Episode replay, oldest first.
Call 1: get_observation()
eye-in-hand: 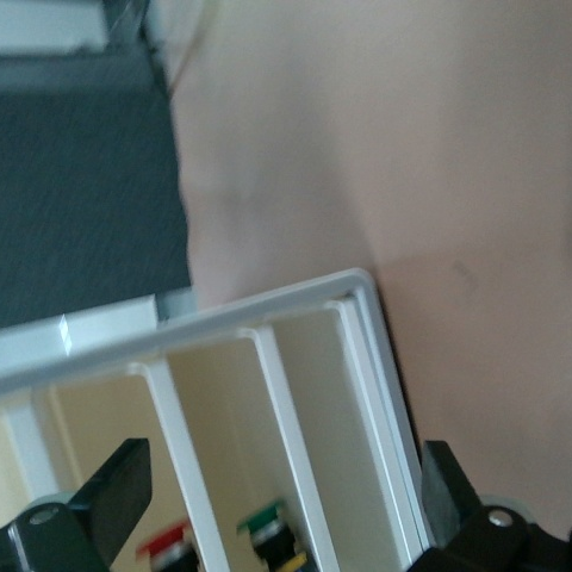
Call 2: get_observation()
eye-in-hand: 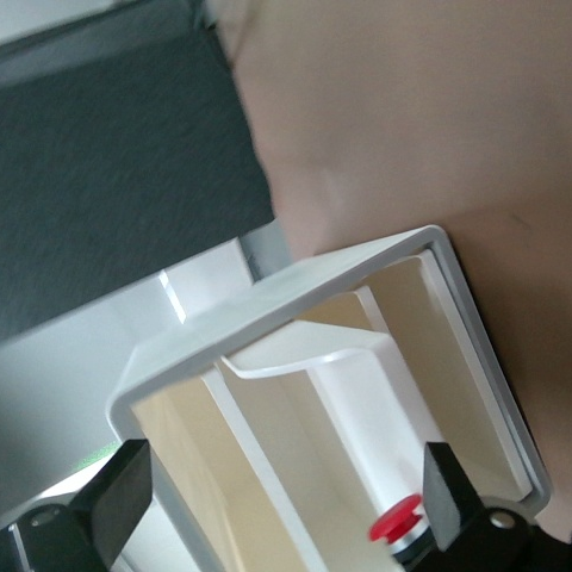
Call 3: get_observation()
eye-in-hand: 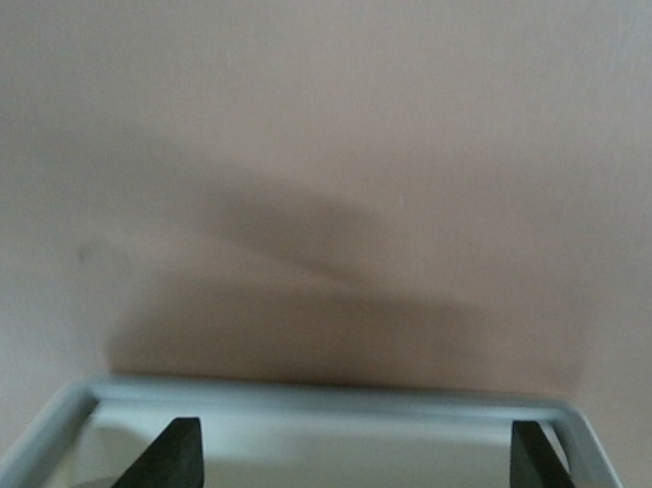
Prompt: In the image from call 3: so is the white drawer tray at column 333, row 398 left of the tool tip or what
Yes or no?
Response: yes

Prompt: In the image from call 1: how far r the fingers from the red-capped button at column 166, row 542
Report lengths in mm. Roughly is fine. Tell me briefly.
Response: Estimated at 169 mm.

